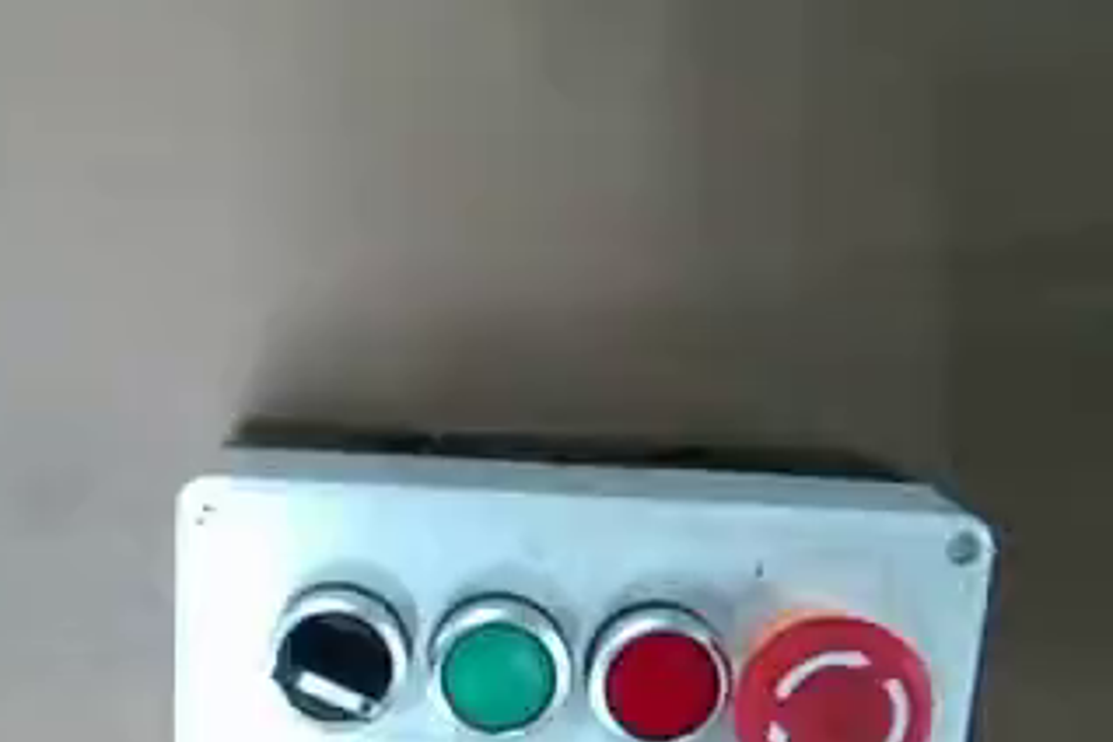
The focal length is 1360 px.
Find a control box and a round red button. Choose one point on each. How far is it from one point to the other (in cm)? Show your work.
Control box: at (715, 645), depth ≈ 27.5 cm
Round red button: at (831, 698), depth ≈ 26.5 cm
Difference in the image plane ≈ 2.2 cm
Depth difference = 27.5 − 26.5 = 1.0 cm
Total distance = √(difference in the image plane² + depth difference²) = √(2.2² + 1.0²) = 2.4 cm
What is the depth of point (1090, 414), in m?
0.34
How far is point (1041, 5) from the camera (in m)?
0.32
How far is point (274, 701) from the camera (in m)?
0.29
